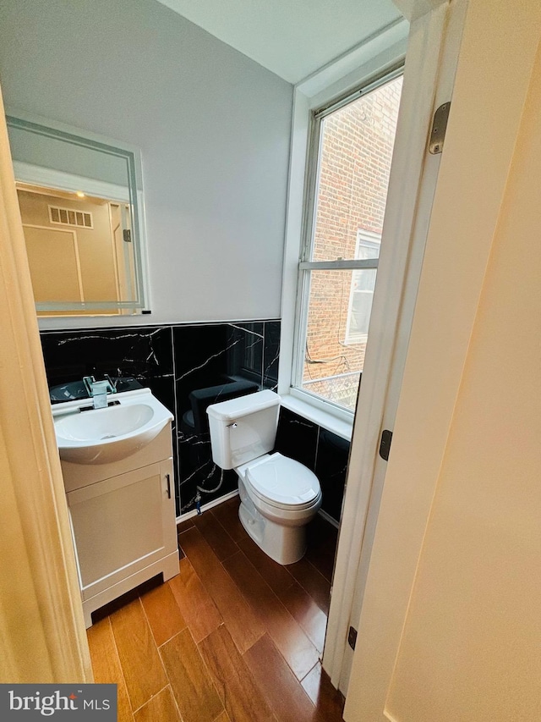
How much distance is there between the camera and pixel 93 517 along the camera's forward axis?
3.68 ft

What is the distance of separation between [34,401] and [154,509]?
105 centimetres

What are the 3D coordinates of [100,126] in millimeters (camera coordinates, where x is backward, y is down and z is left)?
(-1159, -974, 708)

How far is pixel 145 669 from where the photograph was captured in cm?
108

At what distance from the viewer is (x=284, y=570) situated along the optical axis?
4.91ft

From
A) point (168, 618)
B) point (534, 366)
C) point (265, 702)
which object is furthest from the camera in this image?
point (168, 618)

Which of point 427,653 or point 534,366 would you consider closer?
point 534,366

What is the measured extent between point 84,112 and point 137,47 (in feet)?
1.22

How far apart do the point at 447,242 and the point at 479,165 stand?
0.40 feet

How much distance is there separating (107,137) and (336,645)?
218cm

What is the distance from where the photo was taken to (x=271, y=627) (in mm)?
1236

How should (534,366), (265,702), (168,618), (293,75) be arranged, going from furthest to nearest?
(293,75)
(168,618)
(265,702)
(534,366)

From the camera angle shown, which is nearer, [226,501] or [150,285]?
[150,285]

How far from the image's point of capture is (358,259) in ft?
5.48

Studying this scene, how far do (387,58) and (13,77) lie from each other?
160cm

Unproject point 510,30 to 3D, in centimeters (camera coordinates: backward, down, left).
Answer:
(-43, -51, -37)

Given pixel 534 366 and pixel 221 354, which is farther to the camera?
pixel 221 354

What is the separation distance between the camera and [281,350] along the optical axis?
6.57 feet

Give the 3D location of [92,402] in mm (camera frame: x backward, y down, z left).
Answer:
(-1282, 191, 818)

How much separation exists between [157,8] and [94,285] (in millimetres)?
1193

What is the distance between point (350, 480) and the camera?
2.87 ft

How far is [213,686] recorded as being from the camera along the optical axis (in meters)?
1.04

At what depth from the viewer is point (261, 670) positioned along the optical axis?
109cm
